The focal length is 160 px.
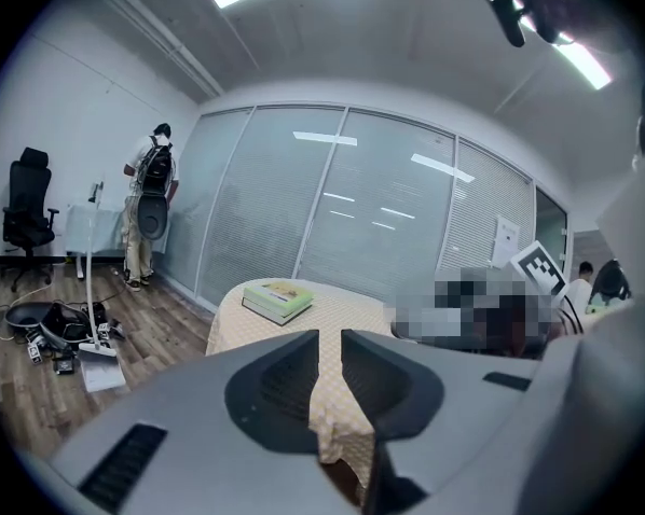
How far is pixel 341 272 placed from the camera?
1274 mm

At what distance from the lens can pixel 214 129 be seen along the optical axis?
153.2 cm

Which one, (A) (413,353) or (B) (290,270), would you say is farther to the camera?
(B) (290,270)

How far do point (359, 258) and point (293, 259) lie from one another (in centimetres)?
53.6

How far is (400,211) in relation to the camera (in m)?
1.182

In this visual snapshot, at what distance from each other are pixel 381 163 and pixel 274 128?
114.5 cm

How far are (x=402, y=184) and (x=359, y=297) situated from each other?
3.164 ft

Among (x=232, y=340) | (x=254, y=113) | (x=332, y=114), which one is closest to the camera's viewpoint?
(x=232, y=340)

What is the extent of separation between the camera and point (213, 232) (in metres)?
1.500

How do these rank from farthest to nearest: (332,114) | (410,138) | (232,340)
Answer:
(332,114) > (410,138) > (232,340)

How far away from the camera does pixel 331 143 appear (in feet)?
4.178

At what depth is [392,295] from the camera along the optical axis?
1.197m

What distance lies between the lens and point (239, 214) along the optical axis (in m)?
1.435

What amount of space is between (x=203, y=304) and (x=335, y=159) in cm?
198.9

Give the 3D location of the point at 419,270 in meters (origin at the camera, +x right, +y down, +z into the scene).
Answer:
(0.756, 0.110, 1.161)

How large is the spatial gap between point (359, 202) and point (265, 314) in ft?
3.604

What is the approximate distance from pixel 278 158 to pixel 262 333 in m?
1.516

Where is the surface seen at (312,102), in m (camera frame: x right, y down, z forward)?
(-0.115, -1.591, 1.277)

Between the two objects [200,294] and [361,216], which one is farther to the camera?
[200,294]

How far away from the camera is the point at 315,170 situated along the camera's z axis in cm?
130.1

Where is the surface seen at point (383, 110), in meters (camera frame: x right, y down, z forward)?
(0.572, -1.395, 1.152)

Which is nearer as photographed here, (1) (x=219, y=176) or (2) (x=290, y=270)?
(2) (x=290, y=270)

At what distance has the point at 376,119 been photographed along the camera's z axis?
1.193 m
